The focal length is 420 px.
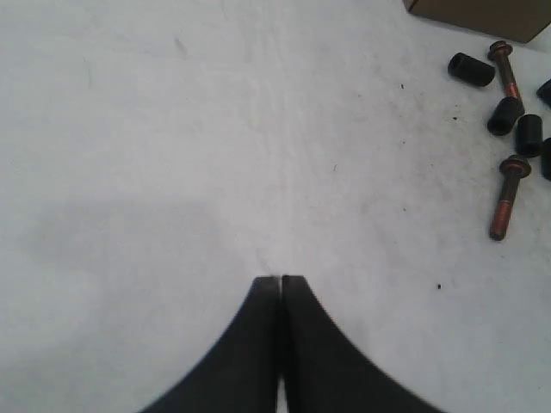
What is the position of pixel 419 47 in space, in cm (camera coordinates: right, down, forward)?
(11.8, -11.6, 35.3)

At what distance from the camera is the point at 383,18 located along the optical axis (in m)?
0.35

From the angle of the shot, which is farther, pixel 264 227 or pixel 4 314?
pixel 264 227

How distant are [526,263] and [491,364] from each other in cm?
8.0

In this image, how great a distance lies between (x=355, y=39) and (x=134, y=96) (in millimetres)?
178

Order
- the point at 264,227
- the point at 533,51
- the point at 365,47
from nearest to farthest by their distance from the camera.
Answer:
the point at 264,227 → the point at 365,47 → the point at 533,51

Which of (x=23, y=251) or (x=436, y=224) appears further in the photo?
(x=436, y=224)

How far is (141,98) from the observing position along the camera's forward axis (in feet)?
0.76

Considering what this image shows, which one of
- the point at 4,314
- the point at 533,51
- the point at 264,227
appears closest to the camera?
the point at 4,314

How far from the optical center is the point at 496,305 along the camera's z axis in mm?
255

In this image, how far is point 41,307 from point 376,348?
0.501ft

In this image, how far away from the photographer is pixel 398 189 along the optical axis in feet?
0.88

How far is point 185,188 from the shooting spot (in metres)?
0.22

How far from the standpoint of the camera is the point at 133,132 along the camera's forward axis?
0.22 m

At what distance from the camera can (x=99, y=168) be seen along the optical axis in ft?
0.67

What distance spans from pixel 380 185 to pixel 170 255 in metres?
0.14

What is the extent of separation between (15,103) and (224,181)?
105 mm

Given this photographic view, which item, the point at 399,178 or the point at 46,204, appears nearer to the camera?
the point at 46,204

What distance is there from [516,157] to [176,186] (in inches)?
9.63

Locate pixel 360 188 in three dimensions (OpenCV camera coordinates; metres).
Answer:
(0.051, 0.000, 0.258)

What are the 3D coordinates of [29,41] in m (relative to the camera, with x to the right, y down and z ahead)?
(-0.128, -0.076, 0.223)

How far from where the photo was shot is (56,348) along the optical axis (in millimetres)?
165

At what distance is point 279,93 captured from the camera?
270mm
